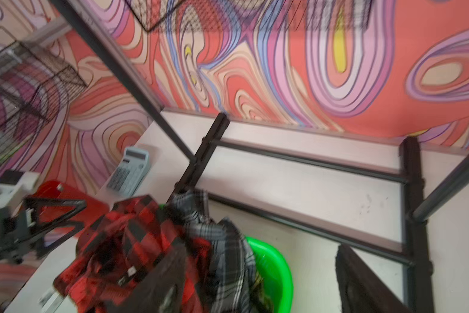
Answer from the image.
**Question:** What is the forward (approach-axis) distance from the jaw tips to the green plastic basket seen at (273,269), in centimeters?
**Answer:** 17.1

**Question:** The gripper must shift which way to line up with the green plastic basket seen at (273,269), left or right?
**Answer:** right

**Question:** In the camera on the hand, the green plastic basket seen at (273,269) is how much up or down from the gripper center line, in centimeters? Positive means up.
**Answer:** -27.4

